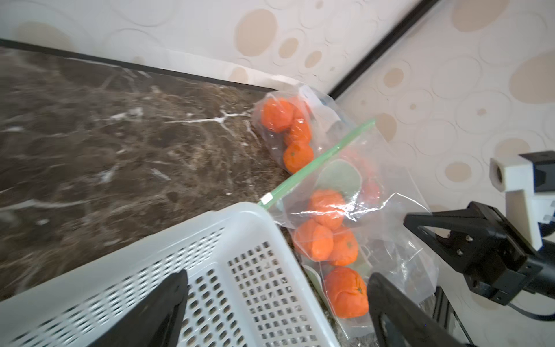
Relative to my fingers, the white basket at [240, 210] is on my left.
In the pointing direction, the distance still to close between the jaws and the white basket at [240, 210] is 108 mm.
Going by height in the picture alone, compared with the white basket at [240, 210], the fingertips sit lower.
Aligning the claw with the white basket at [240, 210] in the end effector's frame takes 37 mm to the left and 41 mm down.
